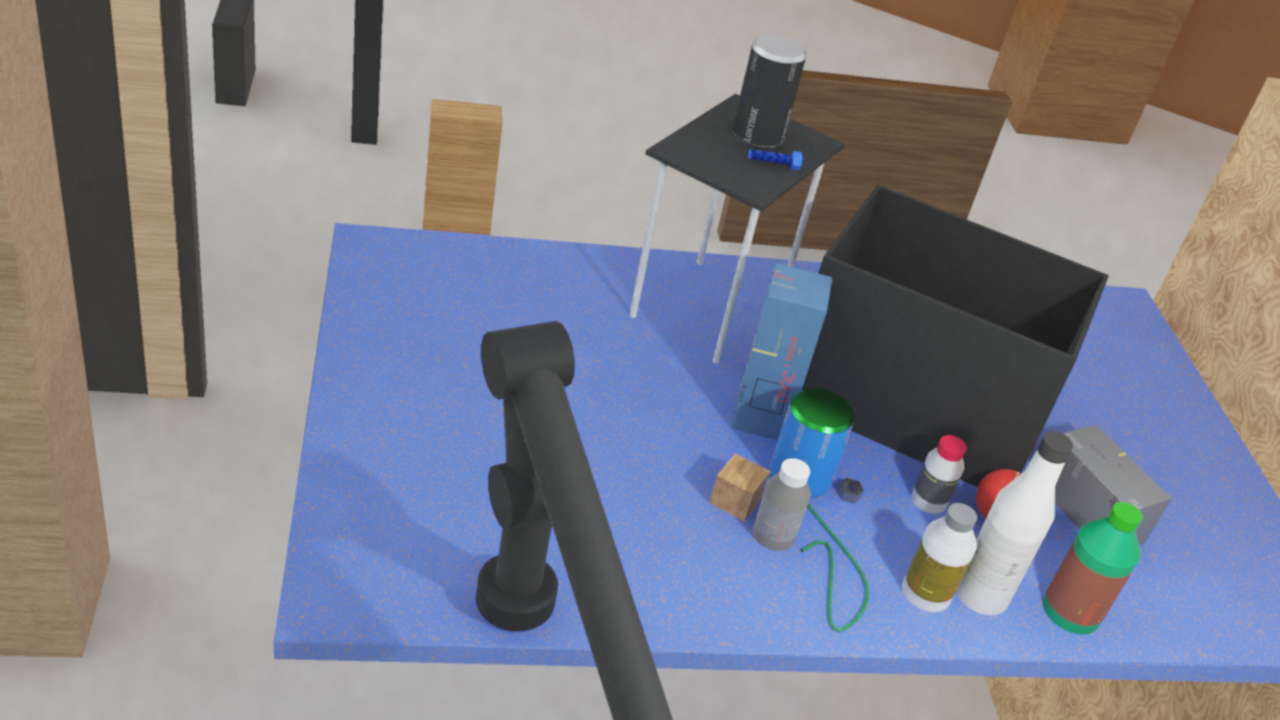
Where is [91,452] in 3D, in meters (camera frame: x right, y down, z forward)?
(-0.908, 0.153, 2.178)

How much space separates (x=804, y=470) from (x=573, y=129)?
8.480 ft

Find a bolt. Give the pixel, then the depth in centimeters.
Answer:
(778, 158), 157.1 centimeters

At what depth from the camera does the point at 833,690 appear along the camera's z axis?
2.421m

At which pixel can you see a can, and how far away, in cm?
[769,90], 155.3 cm

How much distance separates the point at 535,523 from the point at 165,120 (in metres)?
1.427

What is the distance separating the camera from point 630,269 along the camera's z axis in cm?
180.7

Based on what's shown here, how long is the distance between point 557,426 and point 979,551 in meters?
0.519

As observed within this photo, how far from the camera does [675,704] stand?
234.0 centimetres

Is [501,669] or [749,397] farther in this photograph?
[501,669]

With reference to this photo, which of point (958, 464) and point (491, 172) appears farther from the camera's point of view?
point (491, 172)

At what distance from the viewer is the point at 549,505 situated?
44.49 inches

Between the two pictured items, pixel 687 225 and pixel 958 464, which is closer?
pixel 958 464

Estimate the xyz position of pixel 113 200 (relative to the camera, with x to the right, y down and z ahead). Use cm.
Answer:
(-96.4, -29.2, 241.0)

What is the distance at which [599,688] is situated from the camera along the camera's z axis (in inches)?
92.12

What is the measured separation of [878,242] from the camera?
1.691 meters

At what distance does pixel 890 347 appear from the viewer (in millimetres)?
1531

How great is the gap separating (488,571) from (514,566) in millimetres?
57

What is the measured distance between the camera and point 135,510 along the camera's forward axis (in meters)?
2.477
